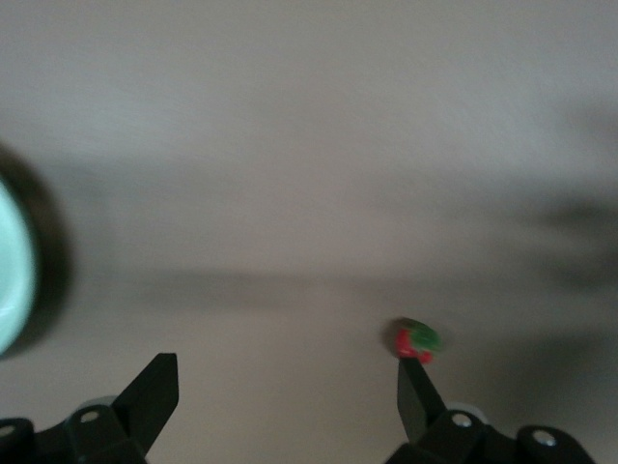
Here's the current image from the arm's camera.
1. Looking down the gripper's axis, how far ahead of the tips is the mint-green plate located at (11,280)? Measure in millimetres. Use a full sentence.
The mint-green plate located at (11,280) lies ahead of the gripper tips, along the gripper axis, by 118 mm.
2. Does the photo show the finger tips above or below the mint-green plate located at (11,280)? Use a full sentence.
The finger tips appear below the mint-green plate located at (11,280) in the photo.
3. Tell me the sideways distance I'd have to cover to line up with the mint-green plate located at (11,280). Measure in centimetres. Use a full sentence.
For the fingers to line up with the mint-green plate located at (11,280), the hand should shift 21.7 cm to the left.
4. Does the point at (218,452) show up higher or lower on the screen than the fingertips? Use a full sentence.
The point at (218,452) is lower in the photo.
